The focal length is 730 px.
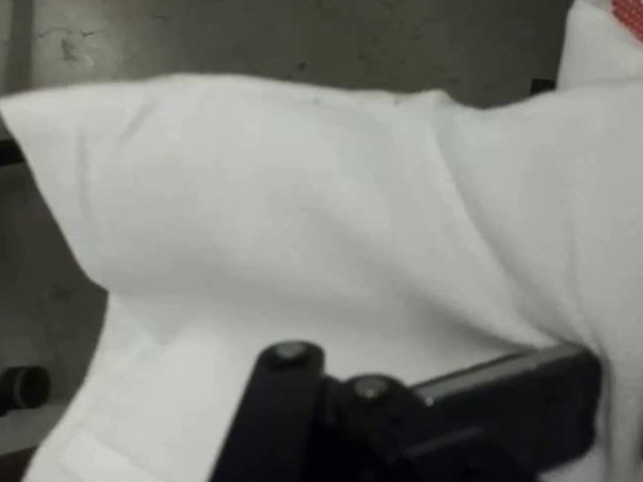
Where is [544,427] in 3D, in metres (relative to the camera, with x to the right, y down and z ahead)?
(0.041, 0.034, 0.129)

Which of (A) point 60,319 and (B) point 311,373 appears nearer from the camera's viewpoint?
(B) point 311,373

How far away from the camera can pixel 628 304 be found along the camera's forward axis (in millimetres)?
127

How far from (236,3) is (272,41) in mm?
84

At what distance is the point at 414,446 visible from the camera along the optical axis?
0.100 metres

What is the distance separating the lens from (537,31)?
0.974 metres

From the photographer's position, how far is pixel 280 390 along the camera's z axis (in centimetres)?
12.0

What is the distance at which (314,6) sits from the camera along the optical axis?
1.081 metres

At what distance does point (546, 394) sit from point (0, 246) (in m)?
1.190

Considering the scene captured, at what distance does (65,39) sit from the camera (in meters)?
1.192

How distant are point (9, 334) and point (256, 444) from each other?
3.827 feet

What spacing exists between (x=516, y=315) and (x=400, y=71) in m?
0.924

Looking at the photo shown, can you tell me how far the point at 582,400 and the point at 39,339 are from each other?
1130 mm

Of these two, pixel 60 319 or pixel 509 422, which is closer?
pixel 509 422

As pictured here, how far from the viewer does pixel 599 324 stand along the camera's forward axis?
0.423 feet

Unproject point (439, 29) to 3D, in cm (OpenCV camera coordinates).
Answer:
(16.5, -29.7, 101.8)

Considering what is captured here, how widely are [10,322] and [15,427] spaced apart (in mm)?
156

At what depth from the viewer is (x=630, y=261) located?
12.7 centimetres

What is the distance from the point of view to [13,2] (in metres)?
1.229

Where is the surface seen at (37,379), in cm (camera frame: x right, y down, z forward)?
(-40.2, 20.1, 113.2)

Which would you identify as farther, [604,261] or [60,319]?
[60,319]
